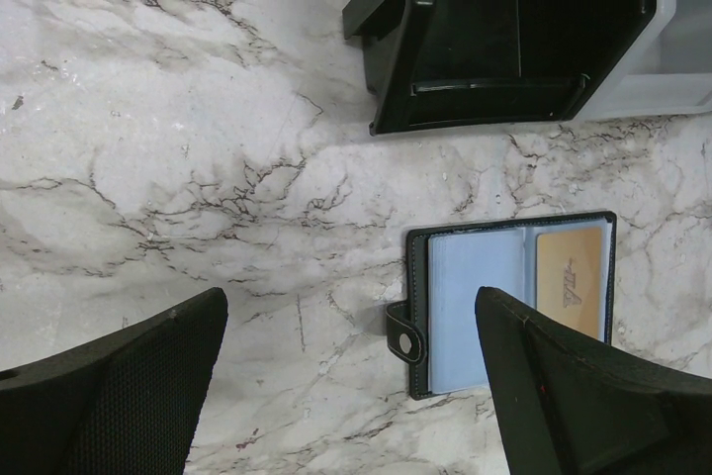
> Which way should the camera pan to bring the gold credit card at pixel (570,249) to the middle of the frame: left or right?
Right.
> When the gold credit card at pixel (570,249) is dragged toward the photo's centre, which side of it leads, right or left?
Left.
